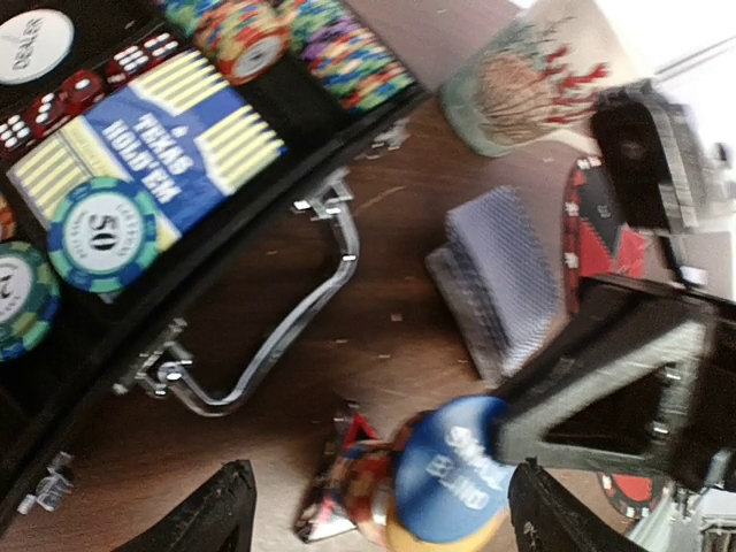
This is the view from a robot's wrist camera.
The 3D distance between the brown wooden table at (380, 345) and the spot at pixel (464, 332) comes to 5.0 centimetres.
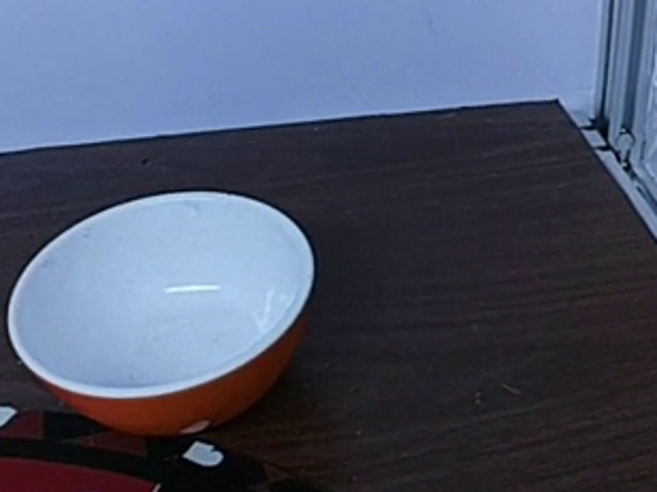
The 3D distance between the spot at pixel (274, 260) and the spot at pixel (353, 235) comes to 9.4 centimetres.
